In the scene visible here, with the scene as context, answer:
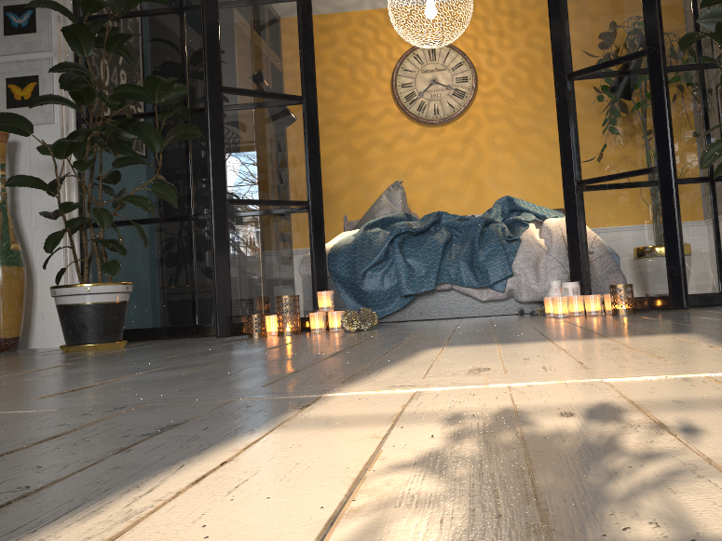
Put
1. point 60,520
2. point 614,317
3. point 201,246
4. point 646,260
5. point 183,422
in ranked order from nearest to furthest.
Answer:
point 60,520 → point 183,422 → point 614,317 → point 646,260 → point 201,246

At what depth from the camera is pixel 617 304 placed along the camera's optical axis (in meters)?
3.77

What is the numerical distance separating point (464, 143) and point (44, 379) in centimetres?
513

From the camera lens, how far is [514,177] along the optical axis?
682 centimetres

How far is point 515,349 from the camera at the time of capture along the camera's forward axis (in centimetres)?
214

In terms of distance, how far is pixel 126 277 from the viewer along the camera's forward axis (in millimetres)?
4491

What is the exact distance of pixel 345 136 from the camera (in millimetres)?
7034

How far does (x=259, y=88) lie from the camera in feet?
13.6

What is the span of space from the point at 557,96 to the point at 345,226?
2720 mm

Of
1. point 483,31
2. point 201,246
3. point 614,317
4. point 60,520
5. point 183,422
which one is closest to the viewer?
point 60,520

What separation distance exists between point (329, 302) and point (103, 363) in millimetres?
1372

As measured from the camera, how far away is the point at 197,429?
3.71ft

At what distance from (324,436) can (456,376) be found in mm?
610

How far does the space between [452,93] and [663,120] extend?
334 centimetres

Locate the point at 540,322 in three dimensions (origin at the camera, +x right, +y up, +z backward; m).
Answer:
(0.78, -0.23, -3.56)

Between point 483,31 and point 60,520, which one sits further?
point 483,31

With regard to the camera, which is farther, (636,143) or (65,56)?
(65,56)

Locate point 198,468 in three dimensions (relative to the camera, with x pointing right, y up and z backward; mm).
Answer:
(-165, -202, -864)

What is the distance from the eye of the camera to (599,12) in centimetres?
395

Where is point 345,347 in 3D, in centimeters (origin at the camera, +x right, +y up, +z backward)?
(-5, -25, -265)

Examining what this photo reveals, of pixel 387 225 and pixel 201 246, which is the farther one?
pixel 387 225

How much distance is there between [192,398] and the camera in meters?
1.51

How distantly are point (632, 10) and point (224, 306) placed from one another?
2.39 m
